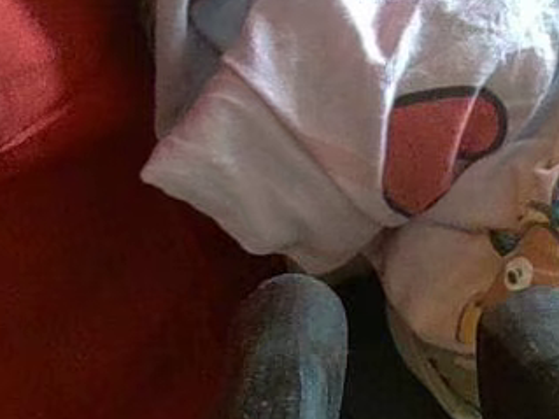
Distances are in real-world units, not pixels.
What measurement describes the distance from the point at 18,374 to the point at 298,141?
174 mm

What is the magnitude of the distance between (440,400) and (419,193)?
6.52 inches

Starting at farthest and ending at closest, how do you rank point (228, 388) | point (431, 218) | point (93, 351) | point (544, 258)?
point (93, 351), point (431, 218), point (544, 258), point (228, 388)

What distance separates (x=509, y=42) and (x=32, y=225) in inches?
7.79

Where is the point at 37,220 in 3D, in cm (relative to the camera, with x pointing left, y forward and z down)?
(9.6, 29.3, 0.5)

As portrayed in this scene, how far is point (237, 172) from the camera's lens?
0.846 ft

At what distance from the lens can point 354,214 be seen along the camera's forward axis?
0.284 m

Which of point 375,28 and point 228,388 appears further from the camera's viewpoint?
point 375,28

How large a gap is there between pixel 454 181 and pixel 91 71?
14.7cm

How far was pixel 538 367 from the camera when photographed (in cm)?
7.3

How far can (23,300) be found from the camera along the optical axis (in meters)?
0.305

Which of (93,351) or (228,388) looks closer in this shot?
(228,388)

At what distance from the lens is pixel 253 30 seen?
0.250 m

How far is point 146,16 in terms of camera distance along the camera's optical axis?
277 mm

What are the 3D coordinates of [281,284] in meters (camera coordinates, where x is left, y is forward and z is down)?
(0.000, 0.095, 0.010)

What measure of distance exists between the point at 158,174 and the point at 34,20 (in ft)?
0.199

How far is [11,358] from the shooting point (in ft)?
1.036

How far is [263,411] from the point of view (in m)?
0.065

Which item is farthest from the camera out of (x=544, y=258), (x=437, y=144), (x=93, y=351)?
(x=93, y=351)

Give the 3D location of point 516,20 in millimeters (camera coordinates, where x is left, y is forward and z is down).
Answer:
(-87, 257, -69)

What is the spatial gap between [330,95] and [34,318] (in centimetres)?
16.7

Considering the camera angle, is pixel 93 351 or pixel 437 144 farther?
pixel 93 351

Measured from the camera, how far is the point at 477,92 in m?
0.259
